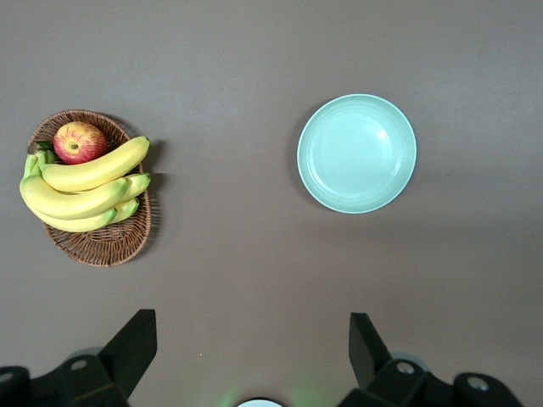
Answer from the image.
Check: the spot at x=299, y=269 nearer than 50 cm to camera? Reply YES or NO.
NO.
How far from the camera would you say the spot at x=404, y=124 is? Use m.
Approximately 0.538 m.
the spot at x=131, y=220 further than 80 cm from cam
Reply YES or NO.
NO.
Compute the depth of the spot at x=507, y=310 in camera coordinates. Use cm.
Approximately 62.5 cm.
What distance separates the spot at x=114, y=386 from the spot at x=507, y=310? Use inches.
Approximately 29.3 in.
